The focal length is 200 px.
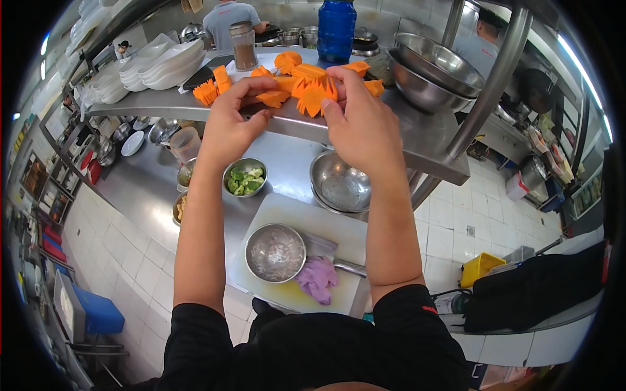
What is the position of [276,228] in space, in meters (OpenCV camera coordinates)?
(-0.103, 0.098, 0.580)

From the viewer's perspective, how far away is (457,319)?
83.9 centimetres

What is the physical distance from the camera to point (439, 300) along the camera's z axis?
103.3 cm

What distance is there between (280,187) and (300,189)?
76 millimetres

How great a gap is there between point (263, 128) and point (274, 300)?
509 mm

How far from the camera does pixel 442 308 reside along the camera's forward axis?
92.0 centimetres

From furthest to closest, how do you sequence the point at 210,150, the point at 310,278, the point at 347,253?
1. the point at 347,253
2. the point at 310,278
3. the point at 210,150

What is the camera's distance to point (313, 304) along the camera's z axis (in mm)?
529

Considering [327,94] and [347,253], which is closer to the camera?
[327,94]

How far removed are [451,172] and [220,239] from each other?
0.351m

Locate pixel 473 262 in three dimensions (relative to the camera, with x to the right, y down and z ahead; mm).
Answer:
(1311, 546, 1152)

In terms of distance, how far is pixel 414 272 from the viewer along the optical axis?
27.1 centimetres

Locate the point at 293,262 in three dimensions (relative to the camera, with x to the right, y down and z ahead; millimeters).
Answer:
(-54, 203, 579)

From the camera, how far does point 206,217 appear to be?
234 millimetres

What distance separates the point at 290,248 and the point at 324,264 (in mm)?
123

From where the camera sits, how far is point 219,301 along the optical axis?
271 mm

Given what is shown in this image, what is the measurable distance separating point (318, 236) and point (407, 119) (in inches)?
18.05

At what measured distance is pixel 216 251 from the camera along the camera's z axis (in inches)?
10.26

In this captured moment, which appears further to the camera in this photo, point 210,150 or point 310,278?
point 310,278

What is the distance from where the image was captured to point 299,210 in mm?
658

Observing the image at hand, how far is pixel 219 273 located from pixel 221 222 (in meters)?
0.083

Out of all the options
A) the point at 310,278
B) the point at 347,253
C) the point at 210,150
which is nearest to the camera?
the point at 210,150

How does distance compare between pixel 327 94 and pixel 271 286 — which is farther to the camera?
pixel 271 286
